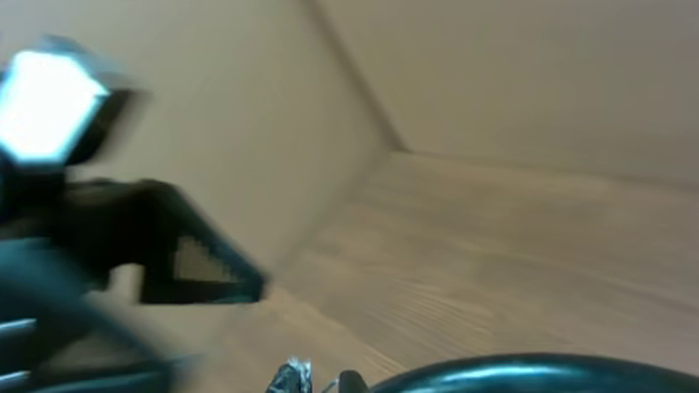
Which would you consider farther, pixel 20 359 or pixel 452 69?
pixel 452 69

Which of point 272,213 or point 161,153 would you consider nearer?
point 161,153

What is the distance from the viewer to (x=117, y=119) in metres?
0.224

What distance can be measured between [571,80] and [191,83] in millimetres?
606

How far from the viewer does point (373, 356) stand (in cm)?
73.1

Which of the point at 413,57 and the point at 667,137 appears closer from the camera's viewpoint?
the point at 667,137

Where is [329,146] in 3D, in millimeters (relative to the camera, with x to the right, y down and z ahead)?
(-42, -100, 1071)

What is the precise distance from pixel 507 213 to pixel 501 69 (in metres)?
0.212

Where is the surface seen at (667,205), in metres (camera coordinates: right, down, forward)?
(0.389, 0.011, 0.655)

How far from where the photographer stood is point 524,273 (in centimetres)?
69.5

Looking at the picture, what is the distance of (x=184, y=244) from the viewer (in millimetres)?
269

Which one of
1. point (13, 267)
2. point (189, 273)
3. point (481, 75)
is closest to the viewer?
point (13, 267)

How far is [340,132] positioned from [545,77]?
473mm

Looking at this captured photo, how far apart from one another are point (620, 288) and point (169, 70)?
2.449 ft

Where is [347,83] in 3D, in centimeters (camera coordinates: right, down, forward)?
(-0.6, -22.9, 107.6)

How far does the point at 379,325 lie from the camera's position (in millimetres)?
770

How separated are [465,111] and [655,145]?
29.3 cm

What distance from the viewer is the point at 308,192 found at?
105.7 centimetres

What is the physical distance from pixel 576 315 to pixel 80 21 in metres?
0.818

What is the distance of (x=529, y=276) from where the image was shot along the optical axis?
0.690 metres

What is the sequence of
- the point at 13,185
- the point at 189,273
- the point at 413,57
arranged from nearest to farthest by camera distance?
the point at 13,185, the point at 189,273, the point at 413,57

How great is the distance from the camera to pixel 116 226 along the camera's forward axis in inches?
9.92

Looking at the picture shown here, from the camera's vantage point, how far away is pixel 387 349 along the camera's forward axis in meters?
0.726
